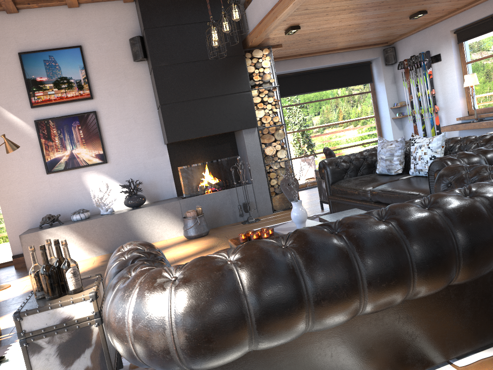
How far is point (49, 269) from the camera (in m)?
2.186
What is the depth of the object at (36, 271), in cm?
227.5
